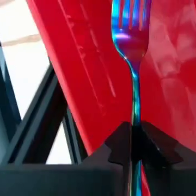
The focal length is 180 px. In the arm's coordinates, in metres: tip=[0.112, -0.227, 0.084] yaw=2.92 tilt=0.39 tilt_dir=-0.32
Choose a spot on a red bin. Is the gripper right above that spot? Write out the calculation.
Red bin: pixel (184, 82)
Where the gripper would land: (162, 93)
Offset right in the picture ~ 0.021 m
Offset up in the picture ~ 0.013 m
Picture right, in the arm's axes = (cos(yaw), sin(yaw)) = (cos(2.92), sin(2.92)) = (-0.976, 0.220)
Picture up, in the arm's axes = (-sin(yaw), cos(yaw)) = (-0.220, -0.976)
Move = offset right * picture right + offset up * picture up = 0.021 * (-0.976, 0.220) + 0.013 * (-0.220, -0.976) = (-0.023, -0.008) m
Target = tip + move = (0.112, -0.227) + (-0.023, -0.008) = (0.089, -0.235) m
Distance to move = sqrt((-0.023)**2 + (-0.008)**2) = 0.024 m
Lined up (within 0.02 m)? 0.024 >= 0.02, so no
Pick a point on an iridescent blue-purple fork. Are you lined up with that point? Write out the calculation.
Iridescent blue-purple fork: pixel (132, 49)
Where the gripper would land: (162, 93)
Offset right in the picture ~ -0.004 m
Offset up in the picture ~ 0.048 m
Picture right, in the arm's axes = (cos(yaw), sin(yaw)) = (cos(2.92), sin(2.92)) = (-0.976, 0.220)
Picture up, in the arm's axes = (-sin(yaw), cos(yaw)) = (-0.220, -0.976)
Move = offset right * picture right + offset up * picture up = -0.004 * (-0.976, 0.220) + 0.048 * (-0.220, -0.976) = (-0.007, -0.048) m
Target = tip + move = (0.112, -0.227) + (-0.007, -0.048) = (0.105, -0.275) m
Distance to move = sqrt((-0.007)**2 + (-0.048)**2) = 0.049 m
Lined up (within 0.02 m)? 0.049 >= 0.02, so no
